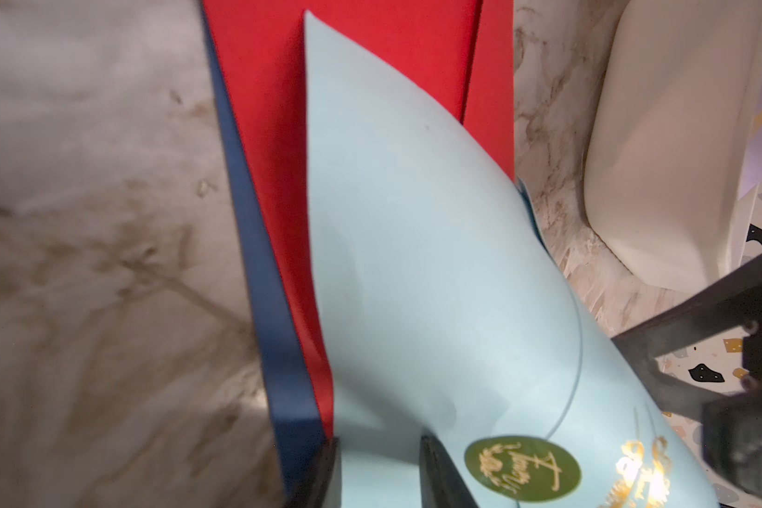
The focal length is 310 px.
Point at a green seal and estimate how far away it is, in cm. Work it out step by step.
Pixel: (524, 467)
Edges: (467, 468), (579, 468)
Apparent span = 579 - 467 = 112 px
True span ≈ 3.1 cm
Depth = focal length * true span / apparent span = 310 * 3.1 / 112 = 8.6 cm
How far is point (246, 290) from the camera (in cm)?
7.3
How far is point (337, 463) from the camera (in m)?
0.089
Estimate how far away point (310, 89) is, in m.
0.068
